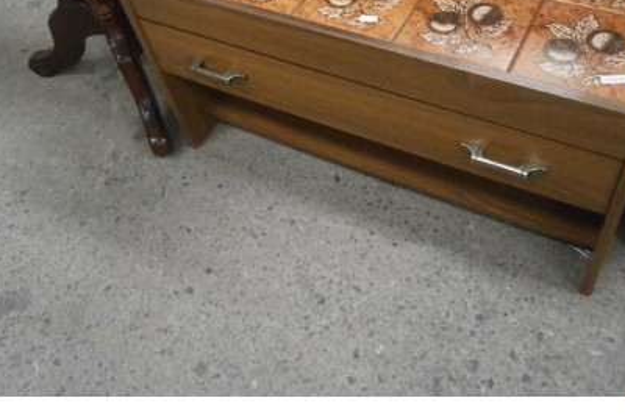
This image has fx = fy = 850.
What distance is the table drawer from the camera at? (in cm)
130 cm
What's the camera depth reading for the tile top coffee table at (x=419, y=44)? (in cm)
119 cm
Please compute the straight-line distance between the tile top coffee table at (x=419, y=44) and the table drawer at (x=391, y=121). (in cm)
16 cm
How far from the spot at pixel (x=228, y=330) is the wooden drawer front at (x=389, y=71)? (in cm)
52 cm
If I drew a straight line from the spot at pixel (x=197, y=231) to the spot at pixel (x=452, y=338), how long would it be? (in cm)
49 cm
depth from camera for the wooden drawer front at (x=389, y=71)
(in cm)
121 cm
How far back from the lens is the spot at pixel (x=228, y=330)? (in cm)
139 cm
